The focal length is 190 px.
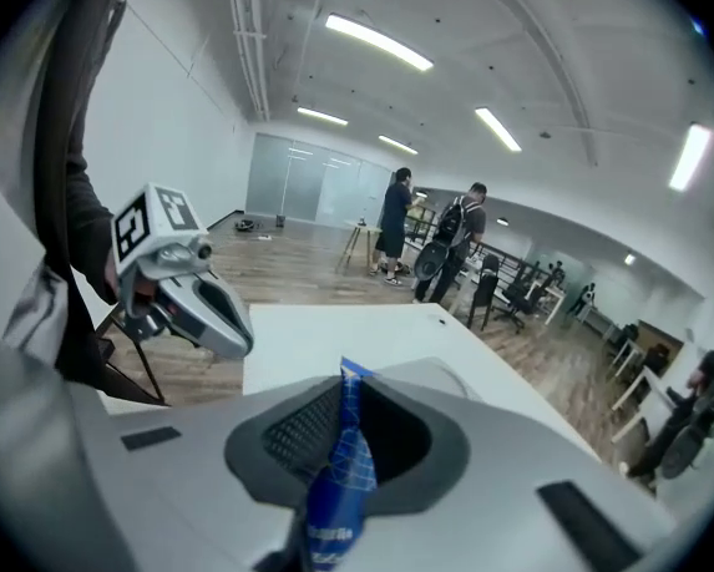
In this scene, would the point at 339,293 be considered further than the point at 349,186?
No

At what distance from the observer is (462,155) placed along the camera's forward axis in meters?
3.911

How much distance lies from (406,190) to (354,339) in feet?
8.108

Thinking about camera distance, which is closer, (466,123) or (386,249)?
(386,249)

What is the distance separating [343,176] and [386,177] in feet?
4.750

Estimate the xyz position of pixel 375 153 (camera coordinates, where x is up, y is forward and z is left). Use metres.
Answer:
(4.096, 5.128, -0.589)

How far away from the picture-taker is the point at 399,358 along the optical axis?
1.206 ft

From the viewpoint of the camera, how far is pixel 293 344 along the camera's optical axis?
0.330 m

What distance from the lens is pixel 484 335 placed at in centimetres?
200.3

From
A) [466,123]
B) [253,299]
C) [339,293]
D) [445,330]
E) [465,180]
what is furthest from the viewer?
[465,180]

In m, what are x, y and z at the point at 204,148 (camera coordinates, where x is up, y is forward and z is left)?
(2.310, 2.223, 2.556)

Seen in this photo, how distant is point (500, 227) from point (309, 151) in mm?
5524

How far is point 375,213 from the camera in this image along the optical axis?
19.782 ft

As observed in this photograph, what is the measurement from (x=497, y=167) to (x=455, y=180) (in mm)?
1155

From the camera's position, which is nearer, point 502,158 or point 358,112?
point 502,158

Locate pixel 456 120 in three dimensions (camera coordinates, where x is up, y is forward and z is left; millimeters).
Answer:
(3745, 3151, -2270)

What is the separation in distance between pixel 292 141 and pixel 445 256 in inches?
206.70

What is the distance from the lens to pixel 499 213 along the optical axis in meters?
3.920

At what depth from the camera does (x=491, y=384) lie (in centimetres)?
34.2

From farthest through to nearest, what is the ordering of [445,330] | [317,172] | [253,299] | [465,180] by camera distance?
[317,172], [465,180], [253,299], [445,330]

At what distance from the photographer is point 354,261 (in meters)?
3.278

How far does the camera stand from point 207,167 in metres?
2.504

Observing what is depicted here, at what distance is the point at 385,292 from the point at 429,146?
5146 millimetres
